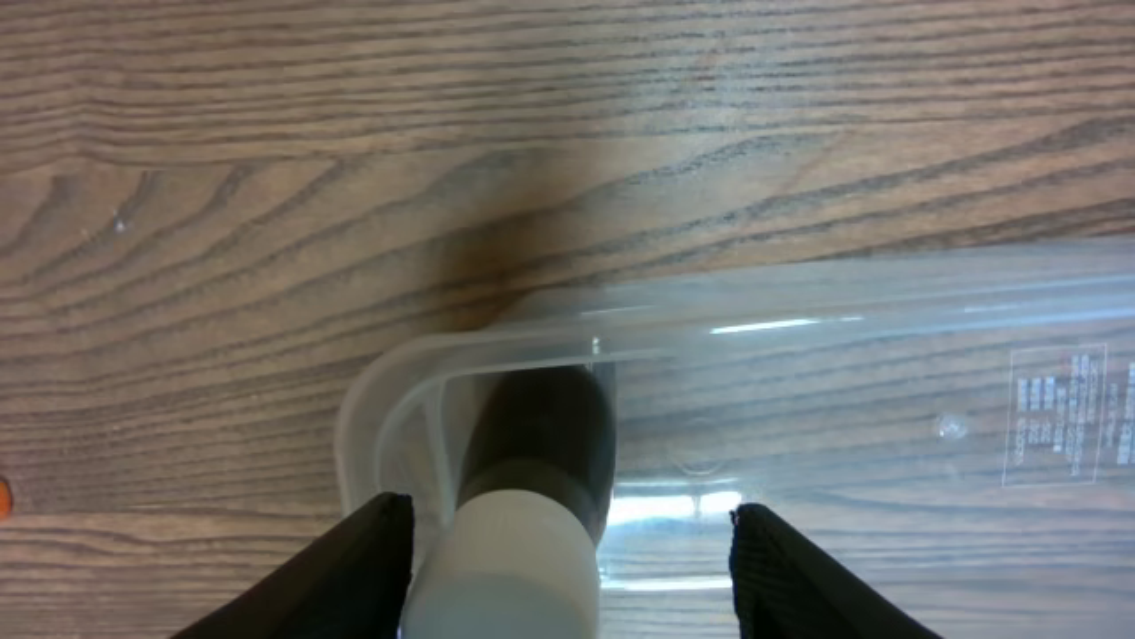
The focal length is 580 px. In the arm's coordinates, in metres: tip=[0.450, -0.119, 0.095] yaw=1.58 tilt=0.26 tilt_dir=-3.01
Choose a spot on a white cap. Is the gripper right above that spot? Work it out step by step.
White cap: pixel (506, 584)
Going straight down, the gripper lands at: (565, 526)
Gap right in the image ≈ -0.008 m
Gap up in the image ≈ 0.000 m
Image right, in the arm's axes = (cos(yaw), sin(yaw)) = (cos(1.58), sin(1.58)) = (-0.009, 1.000)
Image up, in the arm's axes = (-sin(yaw), cos(yaw)) = (-1.000, -0.009)
Move = gap right × image right + gap up × image up = -0.008 × (-0.009, 1.000) + 0.000 × (-1.000, -0.009) = (0.000, -0.008) m
New position = tip + move = (0.450, -0.119) + (0.000, -0.008) = (0.450, -0.127) m
Length of the move = √(0.000² + (-0.008)²) = 0.008 m
Lined up (within 0.02 m)? 0.008 < 0.02, so yes
